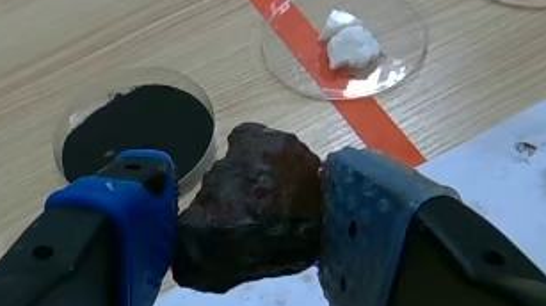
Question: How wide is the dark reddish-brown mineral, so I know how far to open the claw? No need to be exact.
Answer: 0.03m

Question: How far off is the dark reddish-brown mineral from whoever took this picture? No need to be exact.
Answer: 0.14m

